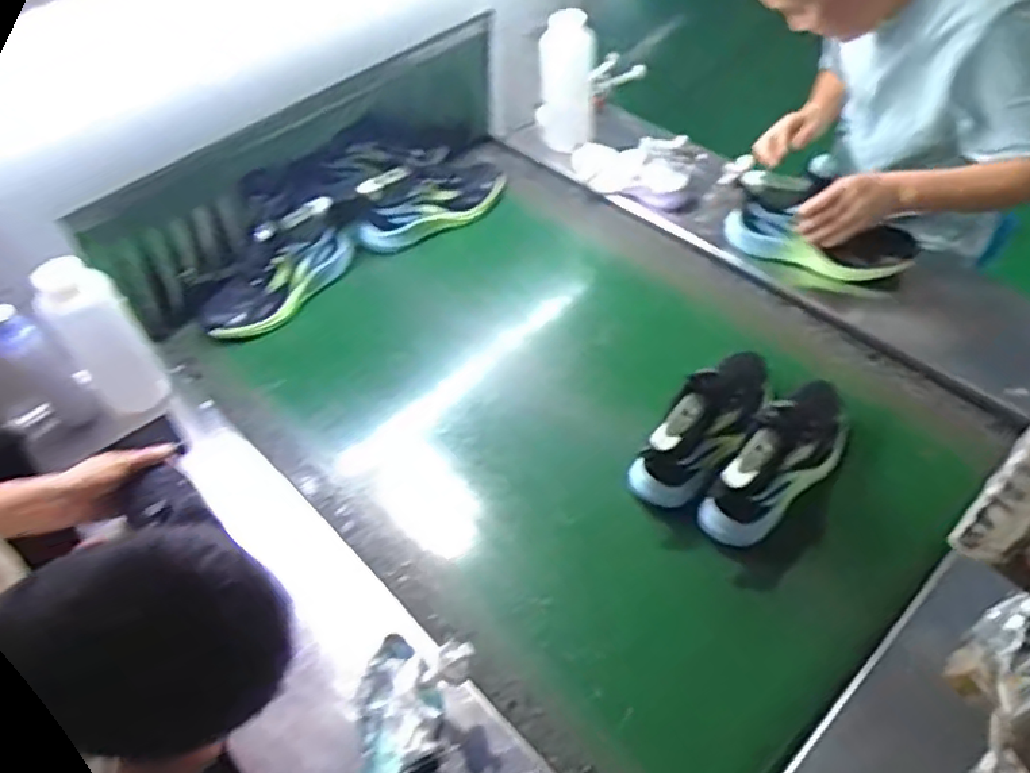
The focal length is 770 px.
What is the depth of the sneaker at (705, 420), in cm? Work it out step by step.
Opposite edges: (753, 352), (652, 506)
True size parallel to the image plane ~ 25.1 cm
Apparent size = sqrt((753 - 652)**2 + (506 - 352)**2) = 184 px
Distance = focal length * true size / apparent size = 770 * 25.1 / 184 = 105.0 cm
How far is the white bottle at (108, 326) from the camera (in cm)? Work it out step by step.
Opposite edges: (45, 262), (157, 406)
True size parallel to the image plane ~ 26.8 cm
Apparent size = sqrt((157 - 45)**2 + (406 - 262)**2) = 182 px
Distance = focal length * true size / apparent size = 770 * 26.8 / 182 = 113.4 cm
